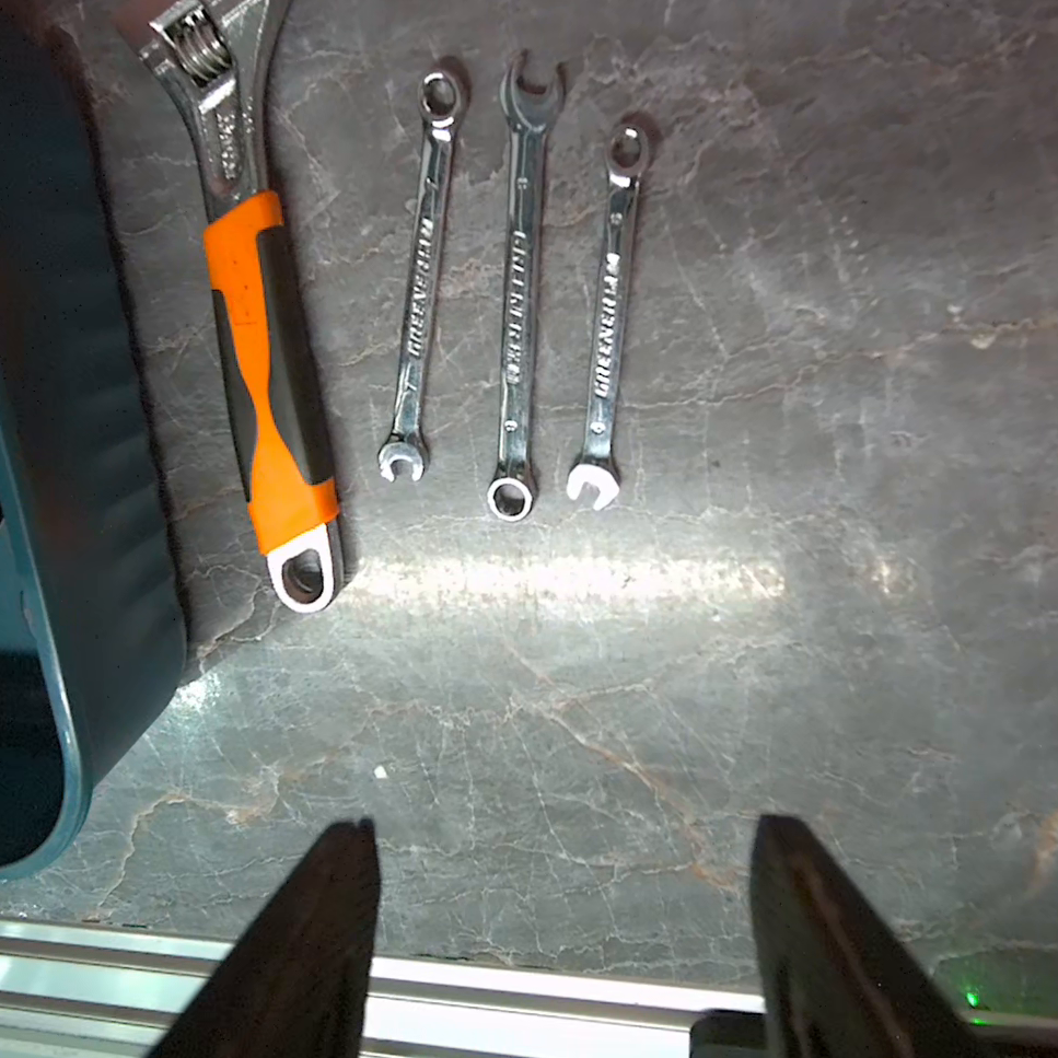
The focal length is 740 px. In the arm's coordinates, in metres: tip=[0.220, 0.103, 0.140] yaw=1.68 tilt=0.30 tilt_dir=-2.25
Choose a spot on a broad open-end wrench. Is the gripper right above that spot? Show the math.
Broad open-end wrench: pixel (526, 106)
Spot straight below the gripper: (652, 515)
Offset right in the picture ~ -0.036 m
Offset up in the picture ~ 0.106 m
Picture right, in the arm's axes = (cos(yaw), sin(yaw)) = (cos(1.68), sin(1.68)) = (-0.109, 0.994)
Picture up, in the arm's axes = (-sin(yaw), cos(yaw)) = (-0.994, -0.109)
Move = offset right * picture right + offset up * picture up = -0.036 * (-0.109, 0.994) + 0.106 * (-0.994, -0.109) = (-0.101, -0.047) m
Target = tip + move = (0.220, 0.103) + (-0.101, -0.047) = (0.119, 0.056) m
Distance to move = sqrt((-0.101)**2 + (-0.047)**2) = 0.111 m
Lined up (within 0.02 m)? 0.111 >= 0.02, so no
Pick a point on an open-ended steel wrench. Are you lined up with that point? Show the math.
Open-ended steel wrench: pixel (592, 475)
Spot straight below the gripper: (652, 515)
Offset right in the picture ~ -0.018 m
Offset up in the picture ~ 0.011 m
Picture right, in the arm's axes = (cos(yaw), sin(yaw)) = (cos(1.68), sin(1.68)) = (-0.109, 0.994)
Picture up, in the arm's axes = (-sin(yaw), cos(yaw)) = (-0.994, -0.109)
Move = offset right * picture right + offset up * picture up = -0.018 * (-0.109, 0.994) + 0.011 * (-0.994, -0.109) = (-0.009, -0.019) m
Target = tip + move = (0.220, 0.103) + (-0.009, -0.019) = (0.211, 0.084) m
Distance to move = sqrt((-0.009)**2 + (-0.019)**2) = 0.021 m
Lined up (within 0.02 m)? 0.021 >= 0.02, so no
